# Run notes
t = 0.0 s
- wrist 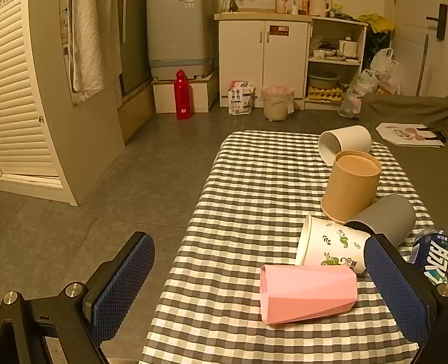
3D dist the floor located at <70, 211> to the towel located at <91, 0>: 105.1 centimeters
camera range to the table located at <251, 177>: 47.5 centimeters
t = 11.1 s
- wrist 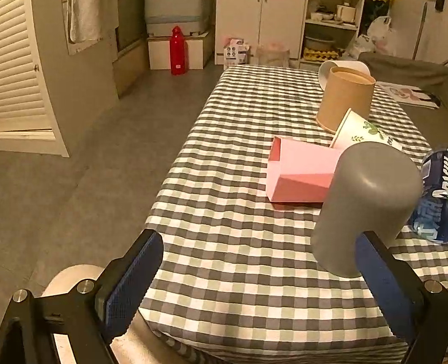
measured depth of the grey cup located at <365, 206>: 14.8 centimeters
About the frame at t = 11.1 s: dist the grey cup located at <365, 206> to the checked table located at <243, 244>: 11.6 centimeters
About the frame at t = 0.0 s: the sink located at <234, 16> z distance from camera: 169.4 centimeters
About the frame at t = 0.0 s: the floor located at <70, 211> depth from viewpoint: 116.7 centimeters
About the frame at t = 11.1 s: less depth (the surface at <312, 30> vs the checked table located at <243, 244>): the checked table located at <243, 244>
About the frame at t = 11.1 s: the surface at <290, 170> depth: 22.5 centimeters
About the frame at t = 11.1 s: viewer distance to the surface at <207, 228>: 24.5 centimeters
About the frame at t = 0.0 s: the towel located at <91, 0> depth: 91.6 centimeters
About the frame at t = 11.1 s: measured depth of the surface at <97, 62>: 125.7 centimeters
